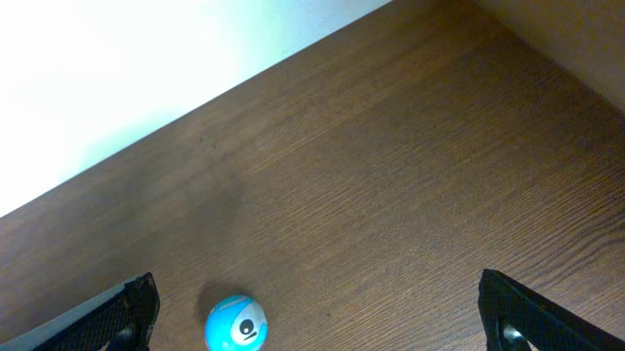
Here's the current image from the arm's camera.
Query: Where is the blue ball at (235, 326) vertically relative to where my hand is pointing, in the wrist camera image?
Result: 6.7 in down
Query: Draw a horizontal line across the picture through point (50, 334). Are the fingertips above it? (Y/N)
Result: Y
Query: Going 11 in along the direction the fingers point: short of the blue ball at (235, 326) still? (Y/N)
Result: N
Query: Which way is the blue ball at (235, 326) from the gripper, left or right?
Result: left
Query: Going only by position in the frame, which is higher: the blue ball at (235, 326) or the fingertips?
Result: the fingertips
